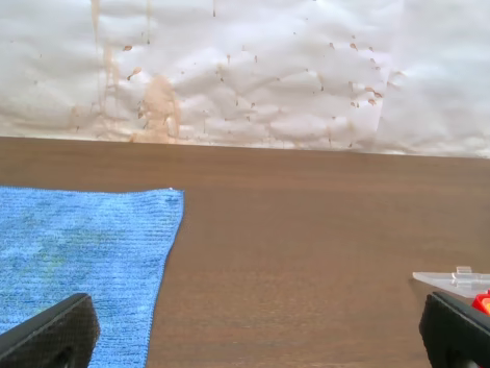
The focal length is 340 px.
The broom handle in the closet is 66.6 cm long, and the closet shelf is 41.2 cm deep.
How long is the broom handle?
66.6 cm

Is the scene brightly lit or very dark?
The scene is brightly lit, with the surfaces easy to see.

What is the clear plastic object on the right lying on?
It is lying on the brown surface.

how far to the cloth @ 40,262 from the fingertips
(in metres)
roughly 0.317 meters

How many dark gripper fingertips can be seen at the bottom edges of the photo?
Two

